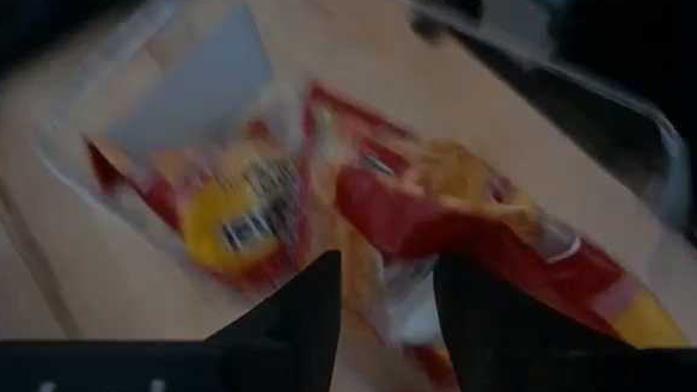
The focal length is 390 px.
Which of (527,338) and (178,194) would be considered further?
(178,194)

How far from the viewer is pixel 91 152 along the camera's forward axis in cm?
15.9

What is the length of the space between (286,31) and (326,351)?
0.278 m

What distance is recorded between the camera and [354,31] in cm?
30.0

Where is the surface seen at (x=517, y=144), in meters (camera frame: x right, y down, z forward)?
(0.114, -0.035, 0.258)

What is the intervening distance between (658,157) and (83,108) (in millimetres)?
405

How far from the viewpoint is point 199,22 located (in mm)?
313

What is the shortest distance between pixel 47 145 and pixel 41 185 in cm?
3.2

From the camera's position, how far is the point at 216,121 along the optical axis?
0.852 ft

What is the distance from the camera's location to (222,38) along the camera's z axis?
0.218 meters

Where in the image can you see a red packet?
[452,212]

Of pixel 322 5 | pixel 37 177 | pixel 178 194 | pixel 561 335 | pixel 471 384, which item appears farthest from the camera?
pixel 322 5

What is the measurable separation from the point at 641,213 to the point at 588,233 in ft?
0.124

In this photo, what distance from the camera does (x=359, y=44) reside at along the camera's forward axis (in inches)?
11.63

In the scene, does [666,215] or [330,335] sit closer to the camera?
[330,335]

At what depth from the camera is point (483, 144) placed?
10.21 inches

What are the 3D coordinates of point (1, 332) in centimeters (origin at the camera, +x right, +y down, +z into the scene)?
(-20.7, 8.2, 23.3)

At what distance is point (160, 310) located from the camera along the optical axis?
23.4 centimetres
